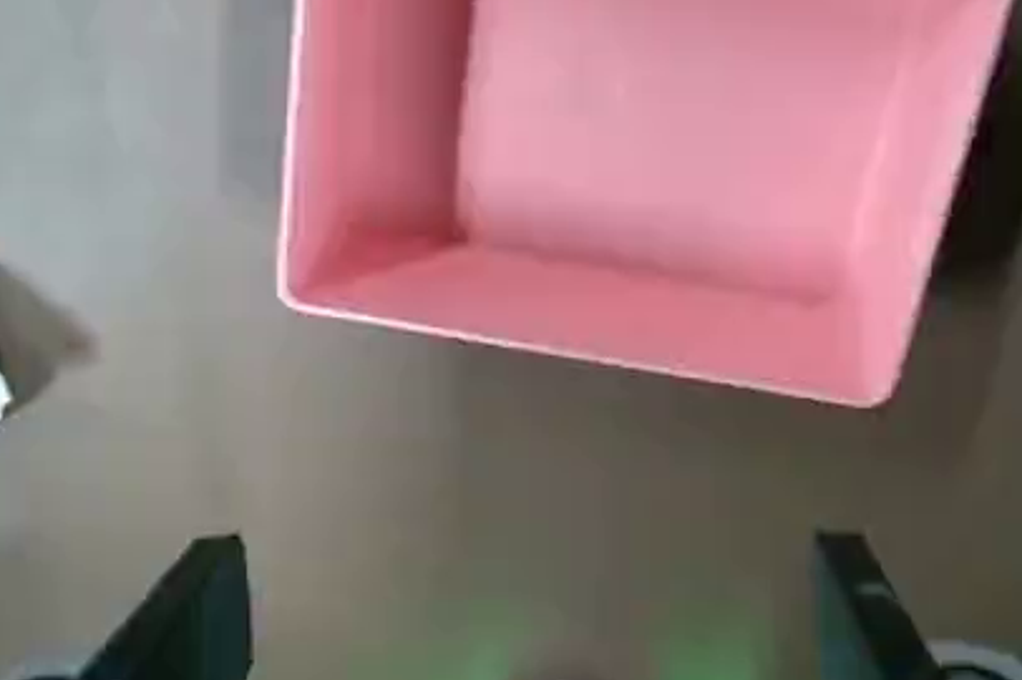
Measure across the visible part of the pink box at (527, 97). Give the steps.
Actual span ≈ 32.0 cm
Opposite edges: (292, 58), (957, 171)
Span in pixels = √((957 − 292)² + (171 − 58)²) = 675 px
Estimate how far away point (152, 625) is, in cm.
11.2
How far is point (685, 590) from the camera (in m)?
0.67
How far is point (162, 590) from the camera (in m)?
0.12
